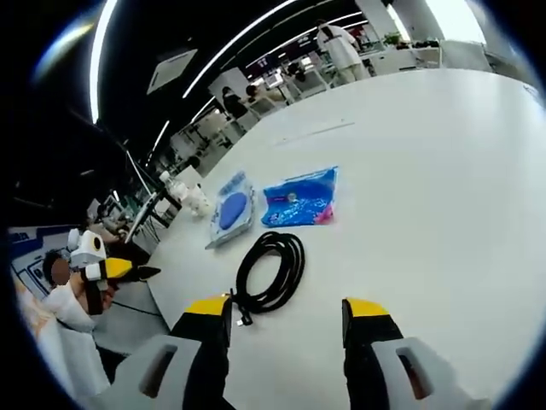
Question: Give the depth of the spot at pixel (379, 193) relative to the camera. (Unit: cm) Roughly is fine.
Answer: 21 centimetres

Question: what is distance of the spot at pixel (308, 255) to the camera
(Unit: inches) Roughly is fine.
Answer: 8 inches

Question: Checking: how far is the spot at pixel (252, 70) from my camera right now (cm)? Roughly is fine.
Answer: 275 centimetres

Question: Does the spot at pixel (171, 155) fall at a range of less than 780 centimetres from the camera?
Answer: yes

